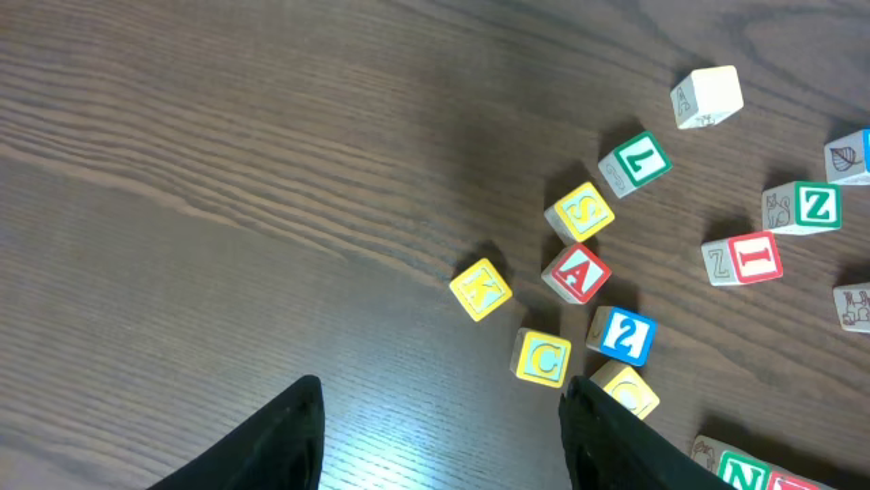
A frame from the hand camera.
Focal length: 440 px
Operator: Which direction, right or left, should a viewer glance to move from the block near (x=704, y=95) over to the yellow cube near (x=541, y=351) in this picture?
Robot: left
Operator: To tow the block near (x=704, y=95) farther from the yellow cube near (x=541, y=351), which way should the robot drag it, left or right?
Robot: right
Operator: With a dark bar growing down from the image's top, would the block near (x=704, y=95) stay uncovered longer than the yellow cube near (x=541, y=351)?
Robot: no
Operator: With y pointing up, when moving the mouse from the block near (x=704, y=95) to the yellow cube near (x=541, y=351), is the vertical offset positive or negative?
Robot: negative
